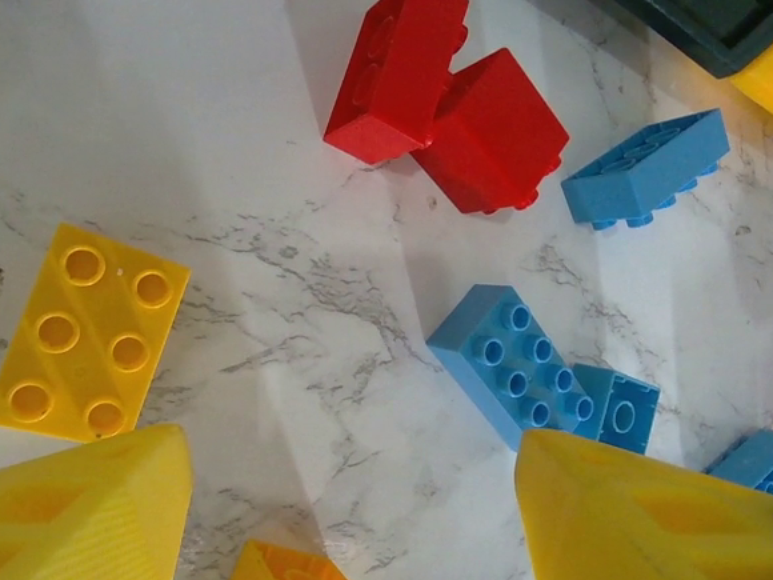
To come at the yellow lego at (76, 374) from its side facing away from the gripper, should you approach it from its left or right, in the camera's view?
left

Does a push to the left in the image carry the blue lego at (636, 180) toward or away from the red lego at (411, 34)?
toward

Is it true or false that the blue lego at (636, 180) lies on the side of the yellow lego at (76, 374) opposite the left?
true

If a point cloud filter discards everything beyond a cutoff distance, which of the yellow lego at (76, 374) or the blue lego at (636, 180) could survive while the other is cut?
the yellow lego

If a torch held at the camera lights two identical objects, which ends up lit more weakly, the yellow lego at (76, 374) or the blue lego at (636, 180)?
the blue lego

